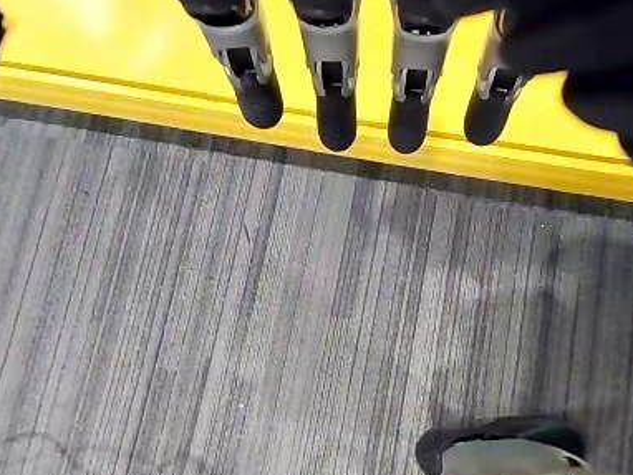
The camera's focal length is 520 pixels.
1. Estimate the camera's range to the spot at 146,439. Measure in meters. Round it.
0.62m.
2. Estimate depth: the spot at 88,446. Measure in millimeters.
629mm.
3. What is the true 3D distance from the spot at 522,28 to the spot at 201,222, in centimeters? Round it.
62cm.
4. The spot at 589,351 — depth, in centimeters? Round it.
57cm.
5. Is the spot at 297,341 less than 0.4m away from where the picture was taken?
No.
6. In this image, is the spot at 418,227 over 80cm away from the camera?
No.
